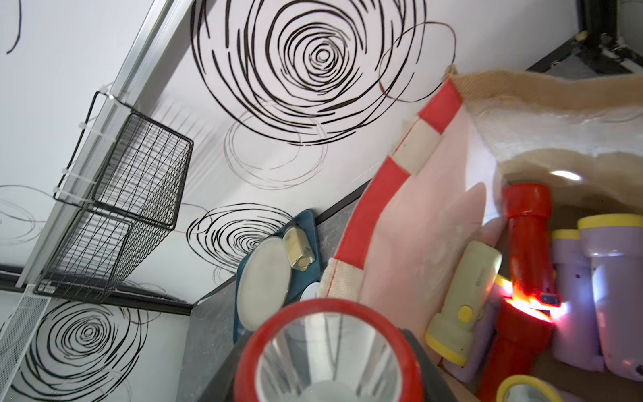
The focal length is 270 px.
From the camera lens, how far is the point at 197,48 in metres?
0.362

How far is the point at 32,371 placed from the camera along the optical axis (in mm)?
672

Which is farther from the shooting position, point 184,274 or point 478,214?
point 184,274

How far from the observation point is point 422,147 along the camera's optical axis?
0.734 ft

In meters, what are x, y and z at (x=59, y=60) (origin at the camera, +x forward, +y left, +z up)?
(0.347, 0.336, 0.168)

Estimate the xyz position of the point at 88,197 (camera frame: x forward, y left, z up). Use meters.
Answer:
(0.488, 0.414, 0.007)

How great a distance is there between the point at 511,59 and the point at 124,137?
601 mm

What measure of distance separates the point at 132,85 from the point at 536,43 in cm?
57.6

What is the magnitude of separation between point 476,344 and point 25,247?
937mm

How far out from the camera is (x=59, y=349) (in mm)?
719

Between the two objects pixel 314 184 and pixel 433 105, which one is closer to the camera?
pixel 433 105

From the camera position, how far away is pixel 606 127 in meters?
0.164

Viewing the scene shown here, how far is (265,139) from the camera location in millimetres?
494

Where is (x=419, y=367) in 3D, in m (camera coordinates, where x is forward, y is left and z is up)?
(0.074, -0.027, -0.042)

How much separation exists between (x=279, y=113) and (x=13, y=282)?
0.803 m

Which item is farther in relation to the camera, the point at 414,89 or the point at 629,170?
the point at 414,89

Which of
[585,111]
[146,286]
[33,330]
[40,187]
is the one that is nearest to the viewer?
[585,111]

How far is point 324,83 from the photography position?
42.0cm

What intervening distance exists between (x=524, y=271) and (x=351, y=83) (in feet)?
1.072

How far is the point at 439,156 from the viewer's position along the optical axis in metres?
0.237

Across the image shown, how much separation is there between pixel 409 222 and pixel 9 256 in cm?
93.9

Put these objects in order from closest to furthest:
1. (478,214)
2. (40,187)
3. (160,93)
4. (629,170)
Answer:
1. (629,170)
2. (478,214)
3. (160,93)
4. (40,187)

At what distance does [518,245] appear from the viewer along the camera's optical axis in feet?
0.949
